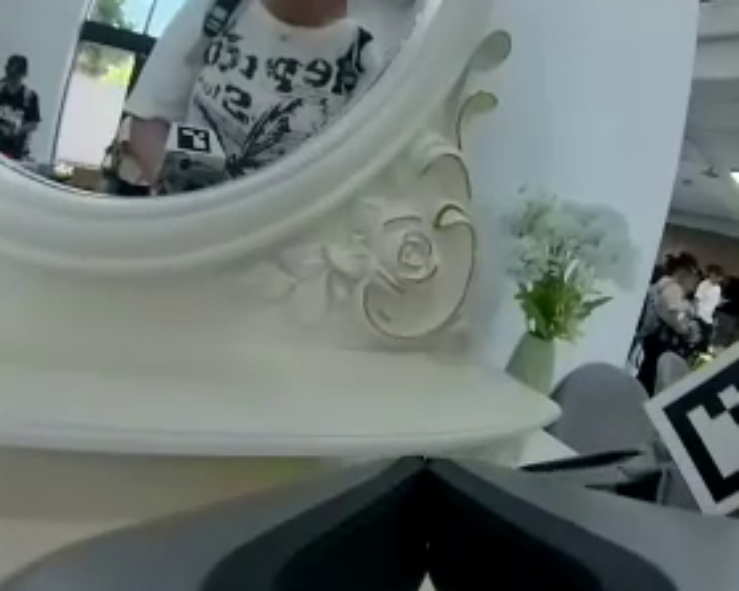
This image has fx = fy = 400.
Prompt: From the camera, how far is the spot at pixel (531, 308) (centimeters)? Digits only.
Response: 40.1

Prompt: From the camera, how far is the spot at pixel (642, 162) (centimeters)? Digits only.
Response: 53.3

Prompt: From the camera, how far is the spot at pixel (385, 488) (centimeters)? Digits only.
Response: 9.0

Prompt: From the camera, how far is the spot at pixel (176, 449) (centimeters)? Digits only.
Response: 22.0

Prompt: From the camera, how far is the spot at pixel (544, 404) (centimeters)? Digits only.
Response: 32.6

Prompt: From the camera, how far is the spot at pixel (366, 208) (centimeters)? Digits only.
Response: 31.7

